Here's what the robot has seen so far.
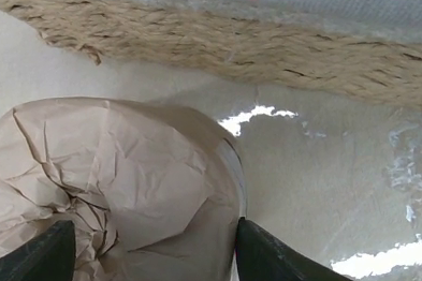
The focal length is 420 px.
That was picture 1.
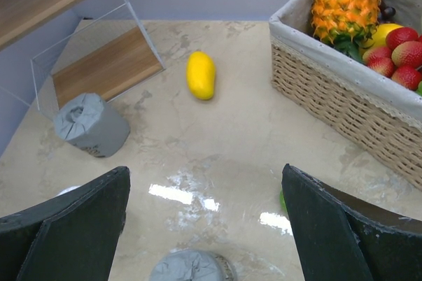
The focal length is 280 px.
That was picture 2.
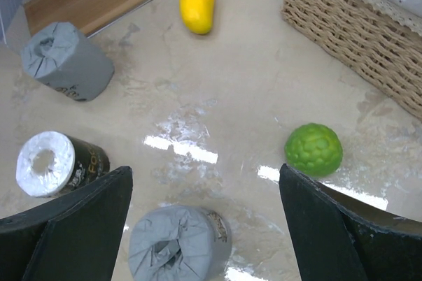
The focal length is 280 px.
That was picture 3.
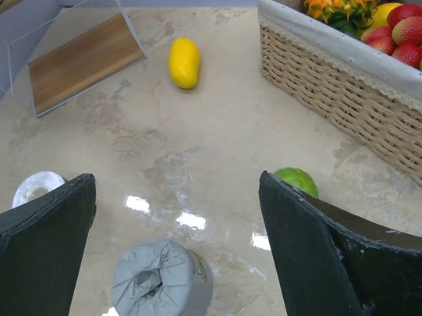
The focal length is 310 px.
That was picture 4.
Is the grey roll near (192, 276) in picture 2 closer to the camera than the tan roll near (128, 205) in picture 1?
no

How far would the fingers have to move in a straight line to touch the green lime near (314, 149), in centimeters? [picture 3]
24.2

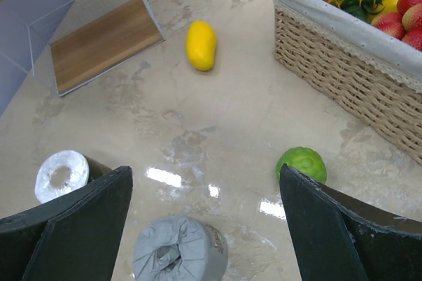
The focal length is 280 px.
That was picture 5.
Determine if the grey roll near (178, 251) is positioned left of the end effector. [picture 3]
yes

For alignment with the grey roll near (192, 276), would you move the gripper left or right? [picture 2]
left

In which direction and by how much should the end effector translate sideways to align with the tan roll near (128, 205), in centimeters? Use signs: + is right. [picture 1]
-0.8

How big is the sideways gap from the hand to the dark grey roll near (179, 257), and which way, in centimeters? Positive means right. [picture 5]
-3.5

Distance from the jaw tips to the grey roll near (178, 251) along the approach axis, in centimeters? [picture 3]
2.1

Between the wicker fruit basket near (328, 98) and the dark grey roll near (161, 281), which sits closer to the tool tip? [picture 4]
dark grey roll

